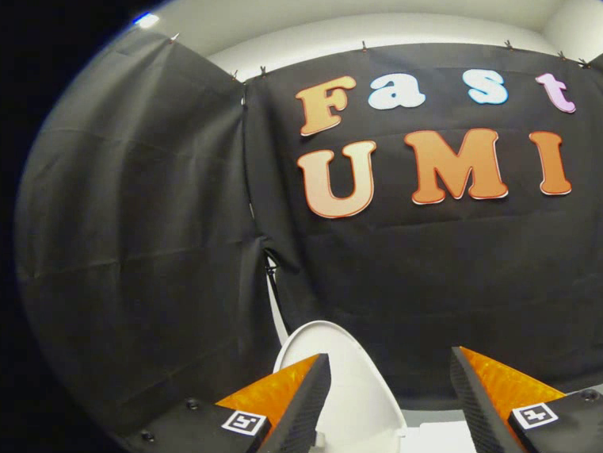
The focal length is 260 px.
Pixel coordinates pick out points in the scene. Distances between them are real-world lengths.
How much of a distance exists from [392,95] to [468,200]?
0.636 metres

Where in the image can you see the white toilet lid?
[350,400]

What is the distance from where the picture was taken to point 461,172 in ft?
2.787

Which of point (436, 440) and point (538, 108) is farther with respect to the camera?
point (538, 108)

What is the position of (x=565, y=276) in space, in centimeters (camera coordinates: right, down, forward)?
(105.7, 21.7, 63.3)

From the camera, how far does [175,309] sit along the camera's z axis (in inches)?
30.21

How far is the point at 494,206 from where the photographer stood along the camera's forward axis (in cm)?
79.2

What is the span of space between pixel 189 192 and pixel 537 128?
4.778ft

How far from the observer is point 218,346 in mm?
862

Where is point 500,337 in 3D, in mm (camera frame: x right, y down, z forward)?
(815, 550, 769)

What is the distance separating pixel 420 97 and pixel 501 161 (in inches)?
18.87

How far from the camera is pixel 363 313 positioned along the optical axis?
1070 mm

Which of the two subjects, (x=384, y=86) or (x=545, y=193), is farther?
(x=384, y=86)

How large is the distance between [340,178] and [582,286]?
1229 millimetres

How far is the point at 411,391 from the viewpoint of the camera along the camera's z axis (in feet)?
3.281

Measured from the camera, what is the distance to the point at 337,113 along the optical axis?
1.091 metres

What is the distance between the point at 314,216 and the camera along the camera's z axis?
1.146 m
